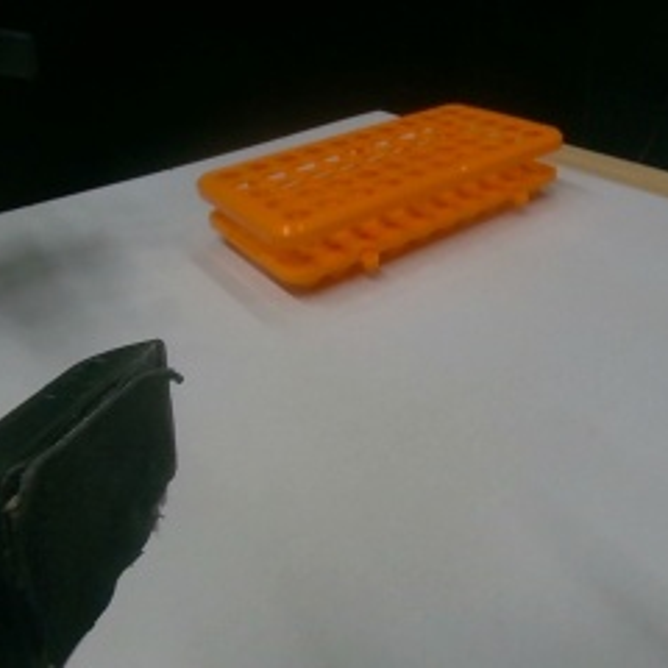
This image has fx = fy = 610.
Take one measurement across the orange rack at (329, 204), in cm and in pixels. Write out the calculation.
Real span ≈ 24.7 cm
Edges: (227, 239), (561, 143)
Apparent span = √((561 - 227)² + (239 - 143)²) = 348 px
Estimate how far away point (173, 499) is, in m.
0.244
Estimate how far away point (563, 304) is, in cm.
34.4
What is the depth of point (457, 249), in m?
0.406
